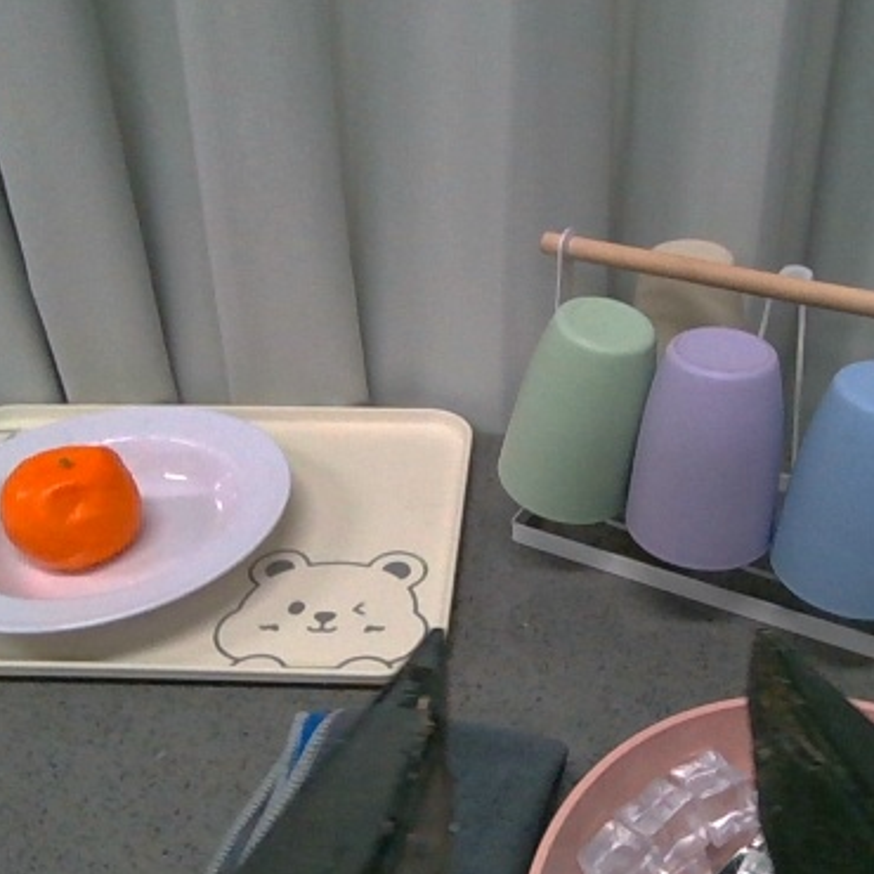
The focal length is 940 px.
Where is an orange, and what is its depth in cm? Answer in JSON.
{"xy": [72, 506], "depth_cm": 53.1}
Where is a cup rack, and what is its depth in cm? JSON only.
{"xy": [749, 594], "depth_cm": 52.2}
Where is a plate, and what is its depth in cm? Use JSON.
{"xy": [209, 471], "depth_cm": 62.9}
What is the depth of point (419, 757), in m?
0.080
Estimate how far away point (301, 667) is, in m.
0.491
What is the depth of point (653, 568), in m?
0.544
